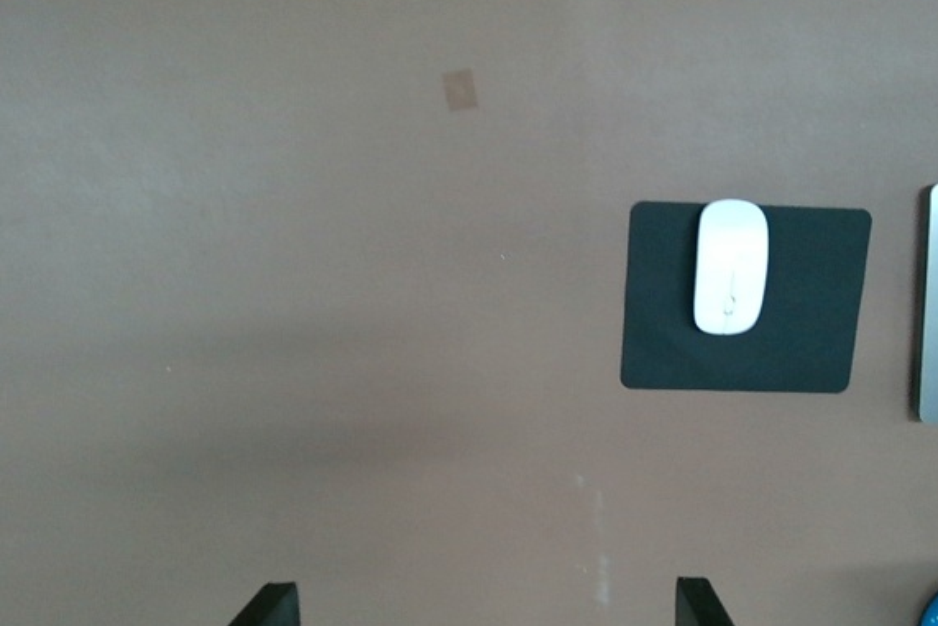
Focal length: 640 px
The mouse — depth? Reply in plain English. 52.4 centimetres.
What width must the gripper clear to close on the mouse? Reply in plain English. 5.8 centimetres
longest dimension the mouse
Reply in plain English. About 11.3 centimetres.
